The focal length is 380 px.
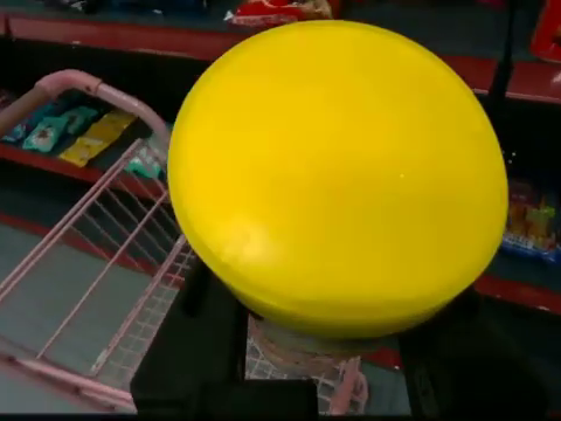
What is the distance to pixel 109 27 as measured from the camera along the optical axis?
0.673 metres

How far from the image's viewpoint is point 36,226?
5.066ft

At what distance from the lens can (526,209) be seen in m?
0.742

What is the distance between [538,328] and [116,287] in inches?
53.56

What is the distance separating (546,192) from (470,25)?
0.441 meters

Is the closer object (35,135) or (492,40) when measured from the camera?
(492,40)

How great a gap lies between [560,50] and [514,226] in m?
0.391

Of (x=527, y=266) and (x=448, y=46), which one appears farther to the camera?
(x=527, y=266)

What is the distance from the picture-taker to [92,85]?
2.012 ft

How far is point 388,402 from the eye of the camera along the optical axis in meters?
0.979

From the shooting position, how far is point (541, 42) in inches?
17.11

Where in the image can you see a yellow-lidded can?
[336, 176]

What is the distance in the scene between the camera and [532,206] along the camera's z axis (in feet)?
2.451

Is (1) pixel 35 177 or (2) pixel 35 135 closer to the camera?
(2) pixel 35 135

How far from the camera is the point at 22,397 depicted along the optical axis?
3.936 feet

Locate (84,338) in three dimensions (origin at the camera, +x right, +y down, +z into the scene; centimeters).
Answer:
(-67.2, 44.1, 130.3)

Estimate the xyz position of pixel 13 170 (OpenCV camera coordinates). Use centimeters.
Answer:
(-120.3, -18.2, 172.2)

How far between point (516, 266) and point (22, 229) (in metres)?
1.828
